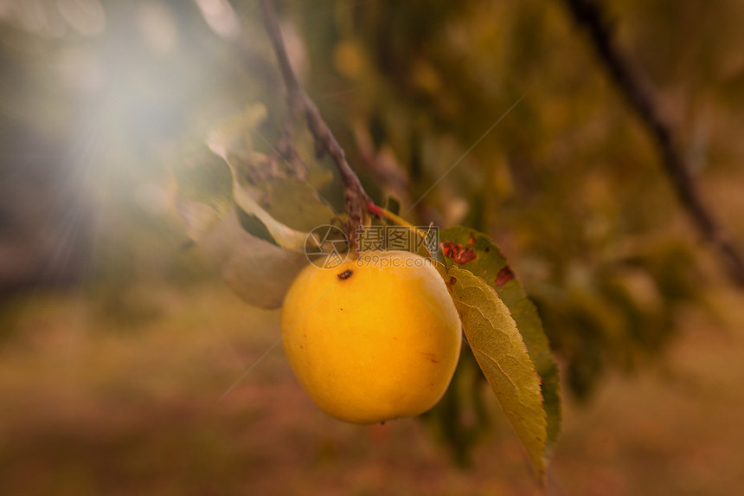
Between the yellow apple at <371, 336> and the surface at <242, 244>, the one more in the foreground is the yellow apple at <371, 336>.
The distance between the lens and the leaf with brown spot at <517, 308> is 7.6 inches.
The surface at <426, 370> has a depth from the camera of 8.0 inches.
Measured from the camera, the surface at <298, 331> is 8.2 inches away.
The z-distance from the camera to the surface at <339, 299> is 7.9 inches.
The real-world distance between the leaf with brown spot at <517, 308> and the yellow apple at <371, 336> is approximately 2.0 inches.
